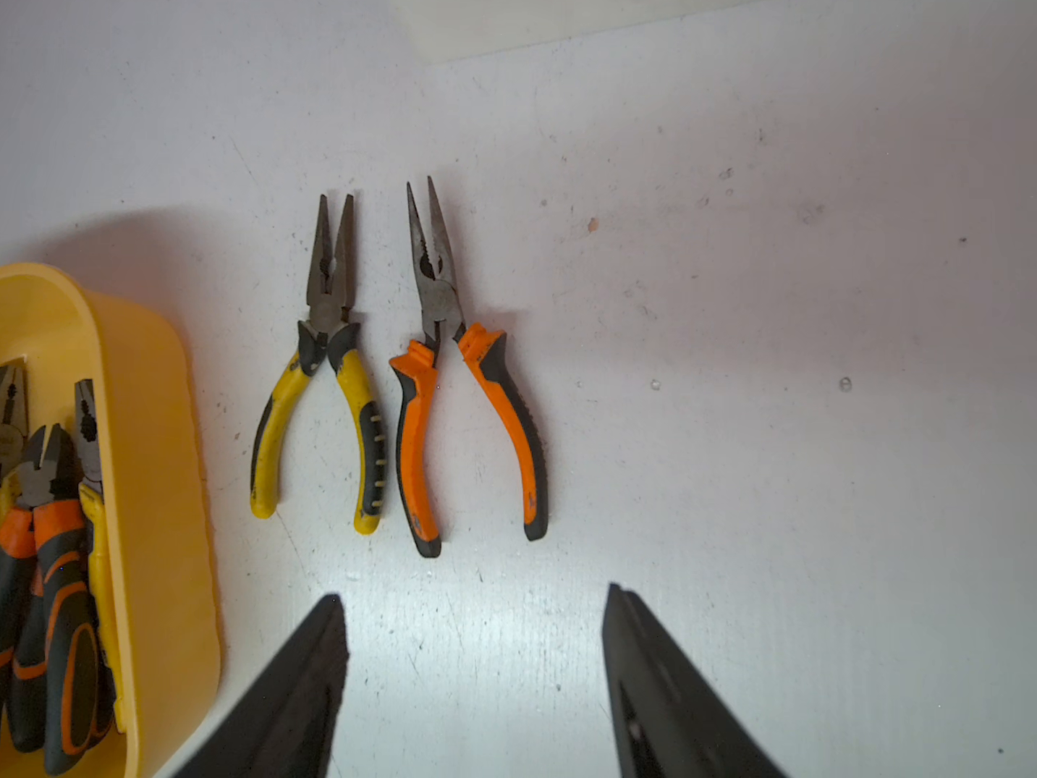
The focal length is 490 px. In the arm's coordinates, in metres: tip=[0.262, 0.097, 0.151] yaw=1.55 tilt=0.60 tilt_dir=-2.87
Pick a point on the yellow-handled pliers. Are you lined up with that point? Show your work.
Yellow-handled pliers: pixel (325, 333)
Spot straight below the gripper: (546, 495)
Gap right in the image ≈ -0.115 m
Gap up in the image ≈ 0.073 m
Image right, in the arm's axes = (cos(yaw), sin(yaw)) = (cos(1.55), sin(1.55)) = (0.021, 1.000)
Image up, in the arm's axes = (-sin(yaw), cos(yaw)) = (-1.000, 0.021)
Move = gap right · image right + gap up · image up = -0.115 · (0.021, 1.000) + 0.073 · (-1.000, 0.021) = (-0.075, -0.113) m
Goal = tip + move = (0.262, 0.097) + (-0.075, -0.113) = (0.187, -0.016) m
Length of the move = √((-0.075)² + (-0.113)²) = 0.136 m
Lined up (within 0.02 m)? 0.136 ≥ 0.02, so no
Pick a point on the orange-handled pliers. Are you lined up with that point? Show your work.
Orange-handled pliers: pixel (484, 345)
Spot straight below the gripper: (546, 495)
Gap right in the image ≈ -0.026 m
Gap up in the image ≈ 0.064 m
Image right, in the arm's axes = (cos(yaw), sin(yaw)) = (cos(1.55), sin(1.55)) = (0.021, 1.000)
Image up, in the arm's axes = (-sin(yaw), cos(yaw)) = (-1.000, 0.021)
Move = gap right · image right + gap up · image up = -0.026 · (0.021, 1.000) + 0.064 · (-1.000, 0.021) = (-0.065, -0.025) m
Goal = tip + move = (0.262, 0.097) + (-0.065, -0.025) = (0.197, 0.072) m
Length of the move = √((-0.065)² + (-0.025)²) = 0.070 m
Lined up (within 0.02 m)? 0.070 ≥ 0.02, so no
